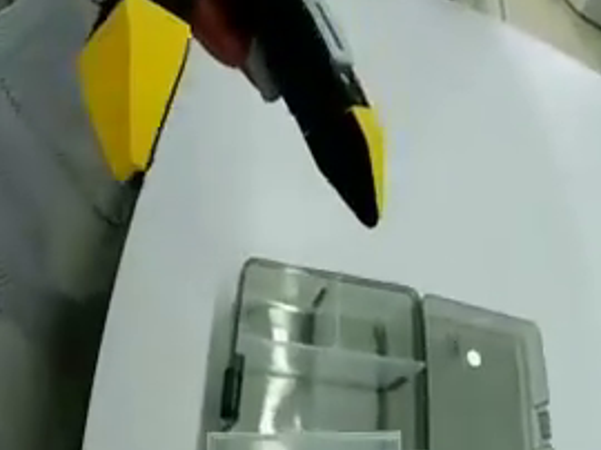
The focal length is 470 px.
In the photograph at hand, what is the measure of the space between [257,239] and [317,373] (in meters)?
0.110

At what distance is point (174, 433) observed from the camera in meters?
0.255

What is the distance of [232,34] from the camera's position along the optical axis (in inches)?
8.33

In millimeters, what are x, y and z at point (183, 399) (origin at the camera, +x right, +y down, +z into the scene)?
(-73, 105, 268)

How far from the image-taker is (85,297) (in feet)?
0.990

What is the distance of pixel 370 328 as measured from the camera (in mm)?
329

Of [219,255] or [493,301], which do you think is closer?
[219,255]

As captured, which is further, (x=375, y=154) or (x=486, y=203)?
(x=486, y=203)

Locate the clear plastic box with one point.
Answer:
(314, 355)

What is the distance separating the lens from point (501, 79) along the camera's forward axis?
0.620 metres

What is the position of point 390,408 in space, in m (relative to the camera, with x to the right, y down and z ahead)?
(0.061, 0.121, 0.293)

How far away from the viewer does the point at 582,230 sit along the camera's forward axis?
0.478 metres

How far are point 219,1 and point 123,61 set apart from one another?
0.123m

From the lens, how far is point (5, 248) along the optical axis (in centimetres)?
24.4

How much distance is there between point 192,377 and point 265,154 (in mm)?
202

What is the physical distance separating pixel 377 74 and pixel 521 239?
0.243 metres

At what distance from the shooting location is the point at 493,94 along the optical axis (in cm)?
58.2

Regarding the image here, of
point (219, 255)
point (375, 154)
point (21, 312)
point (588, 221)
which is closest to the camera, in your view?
point (375, 154)
